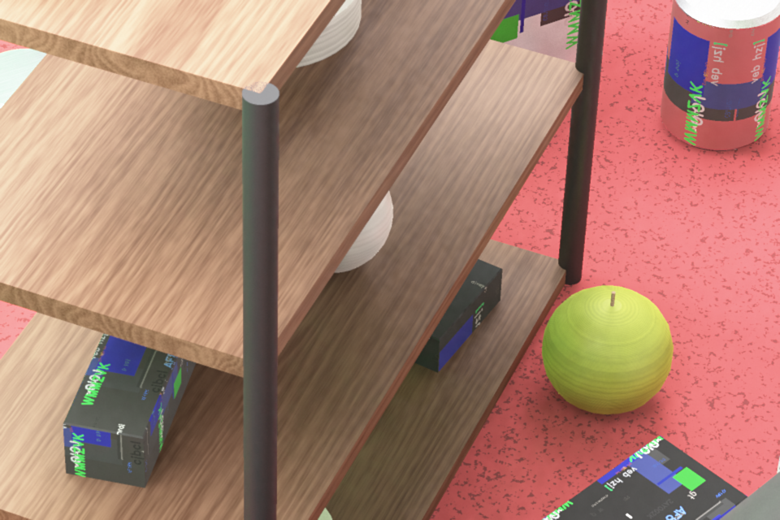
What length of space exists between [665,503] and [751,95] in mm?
413

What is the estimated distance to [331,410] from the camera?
1.59 metres

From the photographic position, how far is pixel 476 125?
177.2 centimetres

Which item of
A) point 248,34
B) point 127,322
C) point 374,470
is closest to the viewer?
point 248,34

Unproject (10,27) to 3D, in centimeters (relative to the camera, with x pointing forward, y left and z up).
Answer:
(131.5, 16.6, 10.2)

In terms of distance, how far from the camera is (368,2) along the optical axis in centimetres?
159.6

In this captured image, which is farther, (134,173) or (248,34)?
(134,173)

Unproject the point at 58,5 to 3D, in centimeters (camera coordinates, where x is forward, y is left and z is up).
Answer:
(132.2, 14.5, 11.2)

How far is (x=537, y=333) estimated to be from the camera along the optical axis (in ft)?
6.20

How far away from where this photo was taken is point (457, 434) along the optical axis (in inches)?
70.94

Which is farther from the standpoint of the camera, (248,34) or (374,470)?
(374,470)

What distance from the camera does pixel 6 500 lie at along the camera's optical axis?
153.1 centimetres

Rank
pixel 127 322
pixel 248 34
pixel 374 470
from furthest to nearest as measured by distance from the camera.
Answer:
pixel 374 470 → pixel 127 322 → pixel 248 34

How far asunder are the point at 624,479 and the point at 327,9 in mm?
458

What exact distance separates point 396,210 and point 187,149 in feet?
0.78

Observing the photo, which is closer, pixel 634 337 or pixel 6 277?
pixel 6 277

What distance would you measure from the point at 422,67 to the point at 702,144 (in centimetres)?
50.8

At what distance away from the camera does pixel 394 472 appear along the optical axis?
177.6 centimetres

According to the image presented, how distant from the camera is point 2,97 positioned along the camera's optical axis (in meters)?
1.86

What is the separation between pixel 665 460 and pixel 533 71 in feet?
0.86

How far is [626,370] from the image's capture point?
1788mm

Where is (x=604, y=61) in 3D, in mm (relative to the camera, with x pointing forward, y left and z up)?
(2102, -149, 139)

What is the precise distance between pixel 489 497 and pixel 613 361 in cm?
10.9
